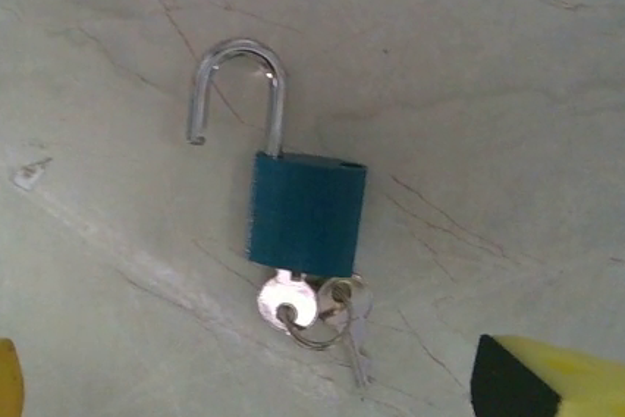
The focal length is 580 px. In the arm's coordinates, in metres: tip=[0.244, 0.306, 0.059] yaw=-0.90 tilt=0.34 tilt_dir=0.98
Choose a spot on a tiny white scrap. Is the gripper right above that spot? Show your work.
Tiny white scrap: at (28, 176)
Where the gripper would land: (266, 276)
Gap right in the image: about -0.060 m
Gap up in the image: about 0.023 m
Image right, in the arm's axes = (cos(yaw), sin(yaw)) = (cos(-0.90), sin(-0.90)) = (0.622, -0.783)
Image up, in the arm's axes = (-sin(yaw), cos(yaw)) = (0.783, 0.622)
Move = gap right * image right + gap up * image up = -0.060 * (0.622, -0.783) + 0.023 * (0.783, 0.622) = (-0.019, 0.061) m
Goal = tip + move = (0.244, 0.306) + (-0.019, 0.061) = (0.225, 0.367) m
Length of the move = sqrt((-0.019)^2 + 0.061^2) = 0.064 m
Lined up (within 0.02 m)? 0.064 >= 0.02, so no
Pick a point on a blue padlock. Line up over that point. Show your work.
Blue padlock: at (305, 196)
Where the gripper would land: (266, 276)
Gap right in the image: about 0.009 m
Gap up in the image: about 0.021 m
Image right, in the arm's axes = (cos(yaw), sin(yaw)) = (cos(-0.90), sin(-0.90)) = (0.622, -0.783)
Image up, in the arm's axes = (-sin(yaw), cos(yaw)) = (0.783, 0.622)
Move = gap right * image right + gap up * image up = 0.009 * (0.622, -0.783) + 0.021 * (0.783, 0.622) = (0.022, 0.006) m
Goal = tip + move = (0.244, 0.306) + (0.022, 0.006) = (0.266, 0.312) m
Length of the move = sqrt(0.022^2 + 0.006^2) = 0.023 m
Lined up already (within 0.02 m)? 0.023 >= 0.02, so no
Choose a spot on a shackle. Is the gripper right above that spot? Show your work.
Shackle: at (239, 46)
Where the gripper would land: (266, 276)
Gap right in the image: about -0.006 m
Gap up in the image: about 0.053 m
Image right, in the arm's axes = (cos(yaw), sin(yaw)) = (cos(-0.90), sin(-0.90)) = (0.622, -0.783)
Image up, in the arm's axes = (-sin(yaw), cos(yaw)) = (0.783, 0.622)
Move = gap right * image right + gap up * image up = -0.006 * (0.622, -0.783) + 0.053 * (0.783, 0.622) = (0.038, 0.038) m
Goal = tip + move = (0.244, 0.306) + (0.038, 0.038) = (0.282, 0.344) m
Length of the move = sqrt(0.038^2 + 0.038^2) = 0.054 m
Lined up (within 0.02 m)? 0.054 >= 0.02, so no
